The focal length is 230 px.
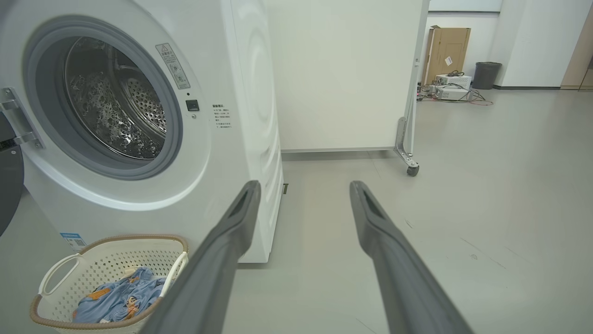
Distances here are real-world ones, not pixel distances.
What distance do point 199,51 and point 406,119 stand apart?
1017mm

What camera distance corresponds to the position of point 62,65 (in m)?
0.483

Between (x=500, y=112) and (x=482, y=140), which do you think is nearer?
(x=482, y=140)

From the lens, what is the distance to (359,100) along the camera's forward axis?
42.10 inches

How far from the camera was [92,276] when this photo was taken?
1.900 feet

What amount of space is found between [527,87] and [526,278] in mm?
2971

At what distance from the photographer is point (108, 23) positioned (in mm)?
371

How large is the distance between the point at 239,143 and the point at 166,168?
198 millimetres

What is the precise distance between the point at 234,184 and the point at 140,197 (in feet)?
0.844

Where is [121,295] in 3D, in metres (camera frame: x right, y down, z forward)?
(-0.423, 0.278, 0.542)

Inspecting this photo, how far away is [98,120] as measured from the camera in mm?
623

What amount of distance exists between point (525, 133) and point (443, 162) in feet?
2.735

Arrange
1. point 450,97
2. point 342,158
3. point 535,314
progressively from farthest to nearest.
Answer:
point 450,97
point 342,158
point 535,314

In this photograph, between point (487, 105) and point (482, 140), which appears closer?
point (482, 140)

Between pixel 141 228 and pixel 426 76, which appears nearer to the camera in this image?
pixel 141 228

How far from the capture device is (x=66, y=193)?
1.808ft

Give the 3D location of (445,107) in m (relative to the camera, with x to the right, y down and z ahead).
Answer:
(1.359, -0.668, 2.053)

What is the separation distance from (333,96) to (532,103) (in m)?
2.298

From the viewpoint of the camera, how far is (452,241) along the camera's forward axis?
729mm

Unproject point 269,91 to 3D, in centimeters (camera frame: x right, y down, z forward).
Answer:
(-8.7, -29.7, 75.9)

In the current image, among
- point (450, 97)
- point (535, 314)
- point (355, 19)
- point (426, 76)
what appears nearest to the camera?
point (535, 314)

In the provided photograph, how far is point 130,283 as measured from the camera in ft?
1.883

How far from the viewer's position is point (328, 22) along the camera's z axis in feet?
2.989
